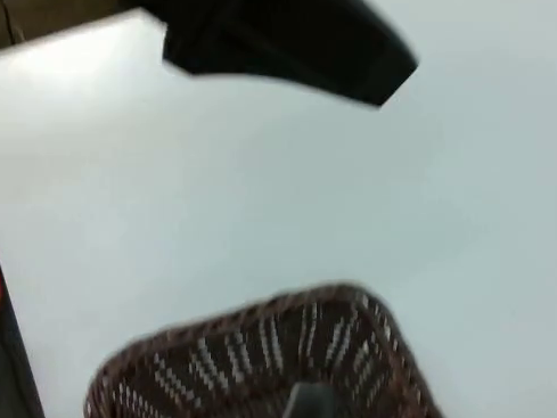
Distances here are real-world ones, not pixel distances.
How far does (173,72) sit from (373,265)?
299mm

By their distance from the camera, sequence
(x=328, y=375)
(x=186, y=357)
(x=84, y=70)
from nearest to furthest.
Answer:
1. (x=186, y=357)
2. (x=328, y=375)
3. (x=84, y=70)

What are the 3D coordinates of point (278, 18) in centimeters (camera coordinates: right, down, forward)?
(0.0, -5.4, 20.2)

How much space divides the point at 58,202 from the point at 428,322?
320 millimetres

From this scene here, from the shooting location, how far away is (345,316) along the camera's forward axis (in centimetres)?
44.9

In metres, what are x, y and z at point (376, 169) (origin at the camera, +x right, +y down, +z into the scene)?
(0.086, -0.035, 0.607)

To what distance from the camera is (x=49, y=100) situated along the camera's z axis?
0.675 metres

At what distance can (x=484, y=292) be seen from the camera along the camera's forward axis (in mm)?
521

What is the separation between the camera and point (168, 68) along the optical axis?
0.703 m

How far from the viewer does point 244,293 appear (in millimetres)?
527

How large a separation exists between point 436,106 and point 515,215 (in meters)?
0.143

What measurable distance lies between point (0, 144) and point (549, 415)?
0.506 meters

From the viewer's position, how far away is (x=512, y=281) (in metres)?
0.526

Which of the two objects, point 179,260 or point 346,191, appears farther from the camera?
point 346,191

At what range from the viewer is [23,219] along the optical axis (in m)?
0.580

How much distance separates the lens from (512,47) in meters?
0.712

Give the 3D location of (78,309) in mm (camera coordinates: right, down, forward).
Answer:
(-149, 75, 522)

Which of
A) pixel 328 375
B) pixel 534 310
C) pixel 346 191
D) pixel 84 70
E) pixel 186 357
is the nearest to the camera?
pixel 186 357

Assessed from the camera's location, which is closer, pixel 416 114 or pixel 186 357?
pixel 186 357

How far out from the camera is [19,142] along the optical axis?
63.9 centimetres

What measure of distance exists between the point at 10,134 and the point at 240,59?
49.7 cm

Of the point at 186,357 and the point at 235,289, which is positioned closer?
the point at 186,357

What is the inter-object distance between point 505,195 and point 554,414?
0.196 meters
